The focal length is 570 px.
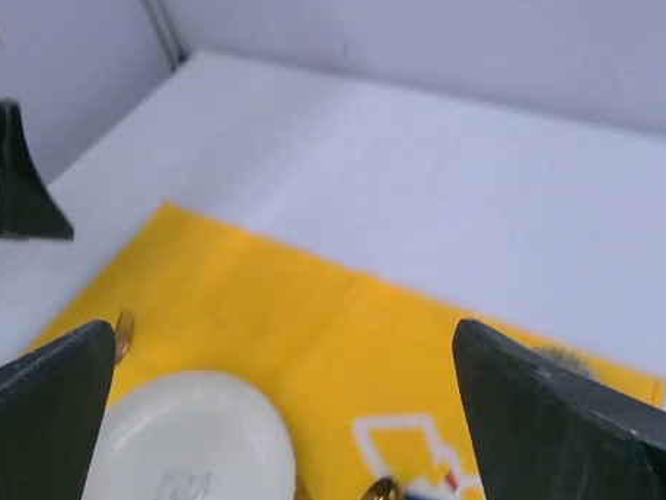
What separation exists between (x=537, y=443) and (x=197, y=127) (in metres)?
0.749

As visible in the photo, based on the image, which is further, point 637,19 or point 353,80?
point 353,80

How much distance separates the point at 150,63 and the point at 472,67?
1.764 ft

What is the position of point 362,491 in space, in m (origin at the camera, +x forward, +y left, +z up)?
(0.429, -0.022, -0.183)

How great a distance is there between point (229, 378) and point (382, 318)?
0.148m

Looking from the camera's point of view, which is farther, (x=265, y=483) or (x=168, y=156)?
(x=168, y=156)

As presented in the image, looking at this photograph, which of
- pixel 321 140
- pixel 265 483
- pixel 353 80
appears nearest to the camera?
pixel 265 483

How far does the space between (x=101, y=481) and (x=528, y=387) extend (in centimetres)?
45.5

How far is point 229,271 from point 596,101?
43.1cm

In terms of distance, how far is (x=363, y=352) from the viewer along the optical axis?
0.508 metres

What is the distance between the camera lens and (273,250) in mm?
609

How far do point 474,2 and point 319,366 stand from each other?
416 mm

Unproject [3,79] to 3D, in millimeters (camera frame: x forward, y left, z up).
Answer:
(741, 444, 230)

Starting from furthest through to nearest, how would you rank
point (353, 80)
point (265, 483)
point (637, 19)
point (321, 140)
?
point (353, 80), point (321, 140), point (637, 19), point (265, 483)

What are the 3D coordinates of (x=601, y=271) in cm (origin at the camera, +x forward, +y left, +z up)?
(51.9, -23.7, -2.0)

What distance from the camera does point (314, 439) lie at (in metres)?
0.463

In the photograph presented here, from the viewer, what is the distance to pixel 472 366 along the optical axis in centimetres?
14.0

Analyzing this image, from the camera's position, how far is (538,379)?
106 mm

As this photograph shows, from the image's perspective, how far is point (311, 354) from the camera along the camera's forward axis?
0.515 m

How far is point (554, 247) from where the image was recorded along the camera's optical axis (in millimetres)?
545

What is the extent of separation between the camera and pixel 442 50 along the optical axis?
0.684 metres

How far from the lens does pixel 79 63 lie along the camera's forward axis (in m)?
0.826

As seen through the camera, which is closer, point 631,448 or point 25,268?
point 631,448
